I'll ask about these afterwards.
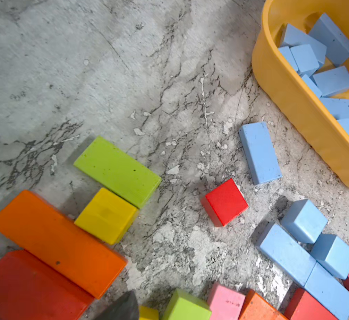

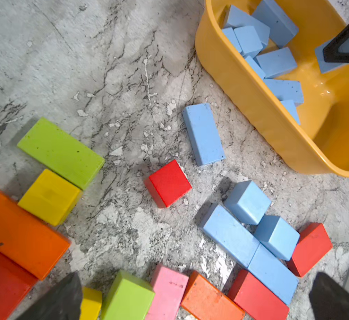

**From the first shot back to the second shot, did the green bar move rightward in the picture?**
no

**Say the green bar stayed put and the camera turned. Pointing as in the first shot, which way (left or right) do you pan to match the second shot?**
right

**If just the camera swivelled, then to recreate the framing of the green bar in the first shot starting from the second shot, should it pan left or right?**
left

